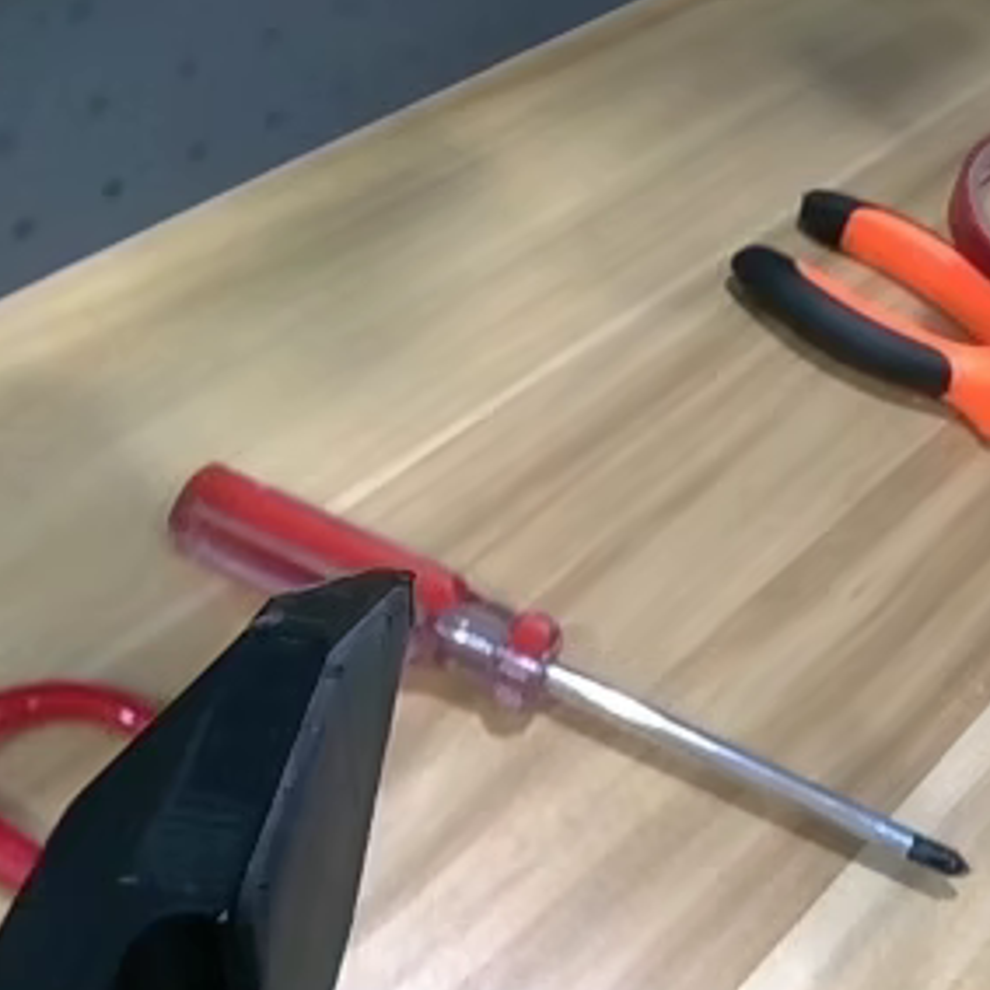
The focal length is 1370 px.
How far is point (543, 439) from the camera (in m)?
0.349
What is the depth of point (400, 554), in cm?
29.3
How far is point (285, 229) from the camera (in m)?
0.378
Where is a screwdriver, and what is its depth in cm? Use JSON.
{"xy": [253, 533], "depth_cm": 29.1}
